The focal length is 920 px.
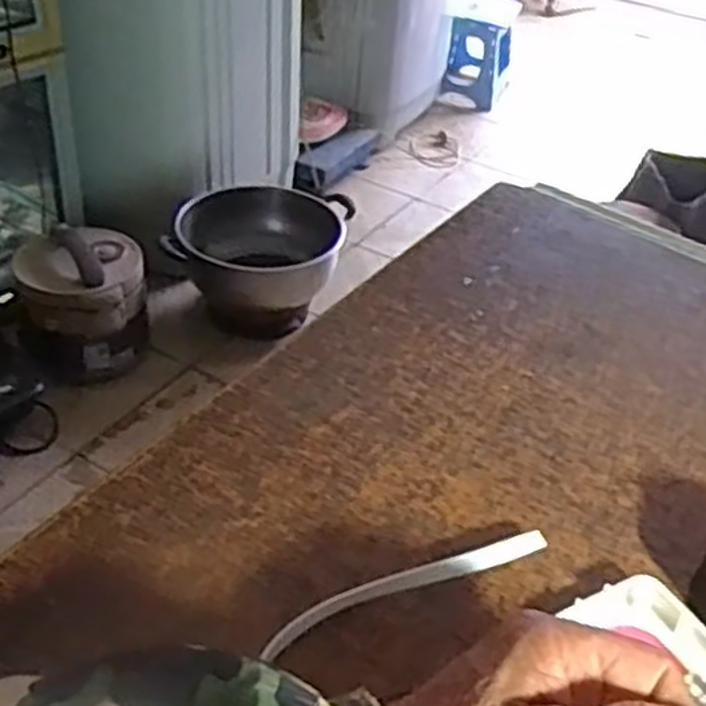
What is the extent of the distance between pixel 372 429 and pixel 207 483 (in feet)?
0.302

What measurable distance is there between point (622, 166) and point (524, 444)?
91.87 inches

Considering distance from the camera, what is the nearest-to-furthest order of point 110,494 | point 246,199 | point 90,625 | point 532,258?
point 90,625, point 110,494, point 532,258, point 246,199

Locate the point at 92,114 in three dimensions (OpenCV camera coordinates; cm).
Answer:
(-45.3, -41.4, 161.4)

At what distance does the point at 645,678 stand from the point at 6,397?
4.190 feet

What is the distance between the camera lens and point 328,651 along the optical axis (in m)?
0.380

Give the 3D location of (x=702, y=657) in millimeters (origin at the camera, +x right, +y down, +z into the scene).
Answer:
(145, 126, 377)

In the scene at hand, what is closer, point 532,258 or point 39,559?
point 39,559

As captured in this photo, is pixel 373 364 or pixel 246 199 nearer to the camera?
pixel 373 364

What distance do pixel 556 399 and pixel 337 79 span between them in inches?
74.27

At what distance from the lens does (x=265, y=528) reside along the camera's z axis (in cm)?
42.2

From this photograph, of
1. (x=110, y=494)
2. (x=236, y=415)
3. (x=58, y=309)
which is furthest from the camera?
(x=58, y=309)

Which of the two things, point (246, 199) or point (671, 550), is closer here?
point (671, 550)

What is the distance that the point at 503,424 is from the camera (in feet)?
1.619

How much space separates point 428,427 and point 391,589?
4.42 inches

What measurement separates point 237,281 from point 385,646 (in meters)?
1.480

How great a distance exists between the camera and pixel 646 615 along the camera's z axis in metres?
0.399

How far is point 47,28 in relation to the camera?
4.971 ft

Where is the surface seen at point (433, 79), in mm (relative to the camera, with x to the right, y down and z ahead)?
(226, -763, 2594)

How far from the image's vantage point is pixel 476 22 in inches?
107.13

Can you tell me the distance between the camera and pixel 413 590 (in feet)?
1.311

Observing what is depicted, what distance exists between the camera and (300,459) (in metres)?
0.457

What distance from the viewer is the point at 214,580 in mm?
395
